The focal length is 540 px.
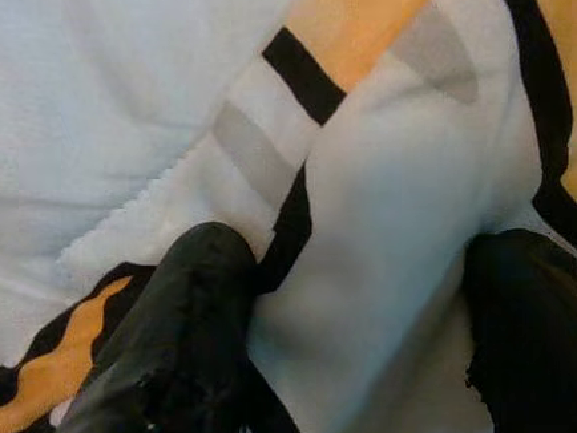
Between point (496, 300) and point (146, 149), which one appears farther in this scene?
point (146, 149)

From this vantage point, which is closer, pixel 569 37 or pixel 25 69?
pixel 569 37

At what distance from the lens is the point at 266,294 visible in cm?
9.1

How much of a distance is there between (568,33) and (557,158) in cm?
2.0

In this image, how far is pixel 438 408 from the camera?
8.8cm

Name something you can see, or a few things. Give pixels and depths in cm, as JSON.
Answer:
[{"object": "blanket", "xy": [384, 183], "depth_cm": 8.0}]

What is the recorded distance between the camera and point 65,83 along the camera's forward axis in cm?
11.0

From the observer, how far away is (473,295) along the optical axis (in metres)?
0.087

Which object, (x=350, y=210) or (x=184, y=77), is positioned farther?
(x=184, y=77)

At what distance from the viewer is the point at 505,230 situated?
88 millimetres

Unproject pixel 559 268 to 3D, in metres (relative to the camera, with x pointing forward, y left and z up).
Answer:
(0.077, -0.040, -0.008)

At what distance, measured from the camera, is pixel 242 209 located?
9.7 centimetres

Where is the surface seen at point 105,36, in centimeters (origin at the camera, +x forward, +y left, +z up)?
(10.7, 3.6, 3.5)

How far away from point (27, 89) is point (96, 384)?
2.82 inches

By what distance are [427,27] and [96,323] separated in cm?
7.7

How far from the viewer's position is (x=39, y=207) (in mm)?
114

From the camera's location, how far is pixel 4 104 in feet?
0.364

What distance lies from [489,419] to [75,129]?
0.094 meters
